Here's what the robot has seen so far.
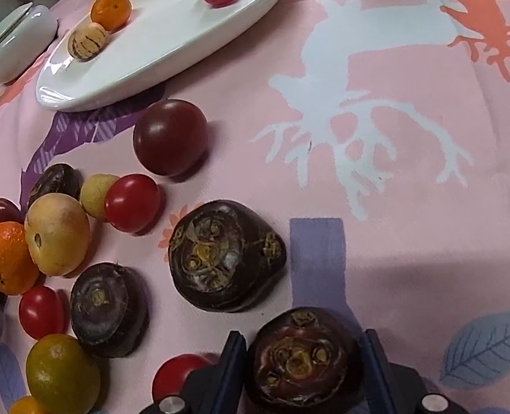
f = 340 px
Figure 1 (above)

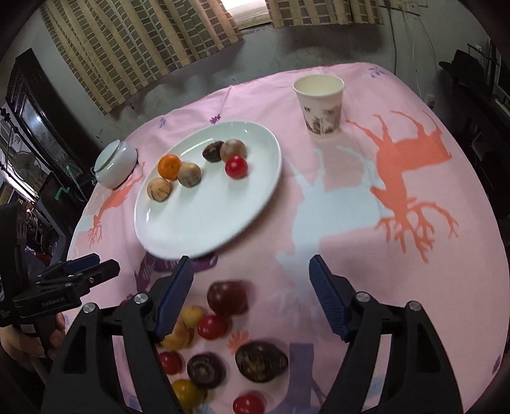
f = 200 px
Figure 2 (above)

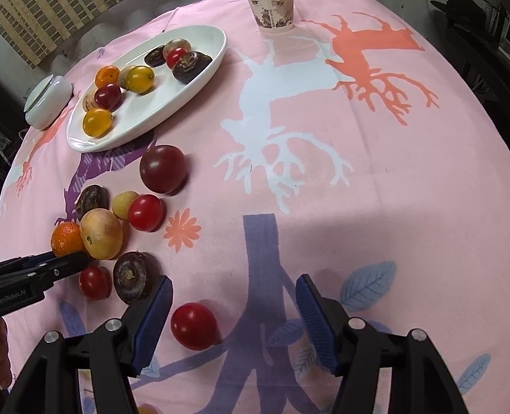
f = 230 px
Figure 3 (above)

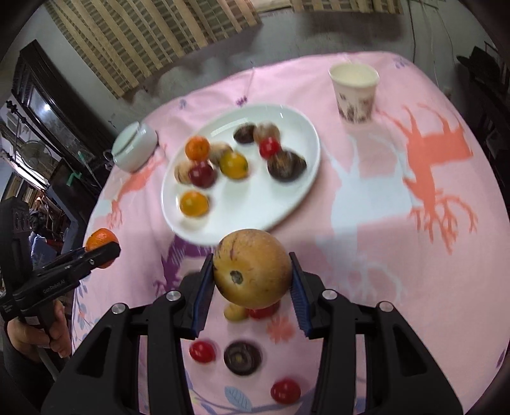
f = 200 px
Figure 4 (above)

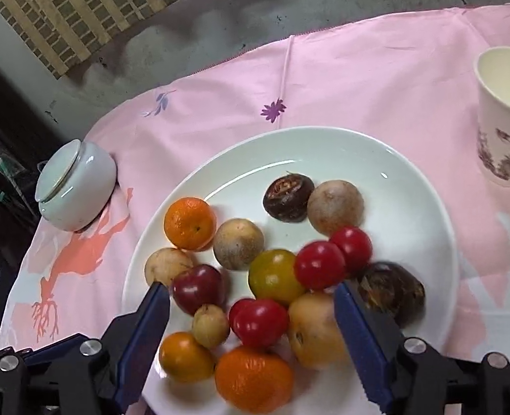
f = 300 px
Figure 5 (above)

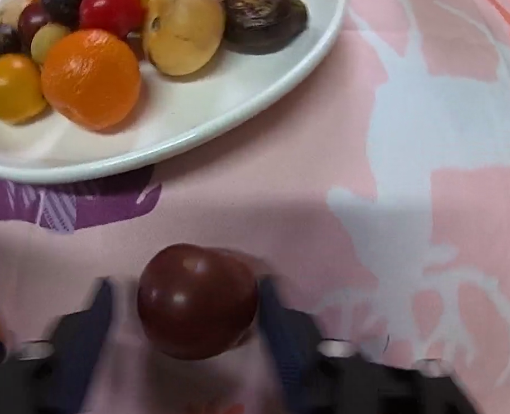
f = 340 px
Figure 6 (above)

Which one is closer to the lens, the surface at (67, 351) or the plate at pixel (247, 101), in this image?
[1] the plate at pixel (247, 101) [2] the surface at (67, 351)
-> [2] the surface at (67, 351)
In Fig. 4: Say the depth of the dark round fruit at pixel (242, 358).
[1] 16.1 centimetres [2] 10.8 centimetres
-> [1] 16.1 centimetres
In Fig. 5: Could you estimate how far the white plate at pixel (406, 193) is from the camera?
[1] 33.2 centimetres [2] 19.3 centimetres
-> [2] 19.3 centimetres
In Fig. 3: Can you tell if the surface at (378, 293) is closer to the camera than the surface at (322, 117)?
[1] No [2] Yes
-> [2] Yes
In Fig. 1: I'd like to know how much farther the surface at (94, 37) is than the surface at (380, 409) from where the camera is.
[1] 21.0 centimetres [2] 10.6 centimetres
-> [1] 21.0 centimetres
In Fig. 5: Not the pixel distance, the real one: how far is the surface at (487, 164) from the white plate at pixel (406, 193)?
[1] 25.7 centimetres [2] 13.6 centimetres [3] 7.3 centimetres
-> [3] 7.3 centimetres
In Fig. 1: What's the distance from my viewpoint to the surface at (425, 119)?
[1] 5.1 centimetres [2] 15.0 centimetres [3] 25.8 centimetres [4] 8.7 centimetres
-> [2] 15.0 centimetres
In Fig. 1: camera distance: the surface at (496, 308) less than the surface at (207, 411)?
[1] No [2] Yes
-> [1] No
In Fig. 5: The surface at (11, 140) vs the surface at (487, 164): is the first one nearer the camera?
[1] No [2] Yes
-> [1] No
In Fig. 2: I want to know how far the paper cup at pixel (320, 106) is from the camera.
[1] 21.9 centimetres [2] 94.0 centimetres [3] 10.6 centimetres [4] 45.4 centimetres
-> [1] 21.9 centimetres
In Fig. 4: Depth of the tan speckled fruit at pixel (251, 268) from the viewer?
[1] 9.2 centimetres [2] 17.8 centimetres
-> [1] 9.2 centimetres
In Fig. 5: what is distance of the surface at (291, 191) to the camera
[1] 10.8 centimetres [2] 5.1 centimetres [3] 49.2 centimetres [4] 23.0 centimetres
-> [4] 23.0 centimetres
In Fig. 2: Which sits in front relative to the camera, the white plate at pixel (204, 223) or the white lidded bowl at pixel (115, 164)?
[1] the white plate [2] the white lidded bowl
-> [1] the white plate
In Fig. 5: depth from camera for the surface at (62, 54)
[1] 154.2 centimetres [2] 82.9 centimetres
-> [2] 82.9 centimetres
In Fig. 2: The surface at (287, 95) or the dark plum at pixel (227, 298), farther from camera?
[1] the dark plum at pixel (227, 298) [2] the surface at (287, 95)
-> [2] the surface at (287, 95)
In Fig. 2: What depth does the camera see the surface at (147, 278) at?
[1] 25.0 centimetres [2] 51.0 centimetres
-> [1] 25.0 centimetres
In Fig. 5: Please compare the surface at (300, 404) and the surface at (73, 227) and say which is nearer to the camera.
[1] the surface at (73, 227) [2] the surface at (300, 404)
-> [2] the surface at (300, 404)
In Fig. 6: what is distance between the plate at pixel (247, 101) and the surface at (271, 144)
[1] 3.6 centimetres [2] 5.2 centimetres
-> [1] 3.6 centimetres
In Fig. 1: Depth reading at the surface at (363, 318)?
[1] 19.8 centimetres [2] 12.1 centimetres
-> [2] 12.1 centimetres
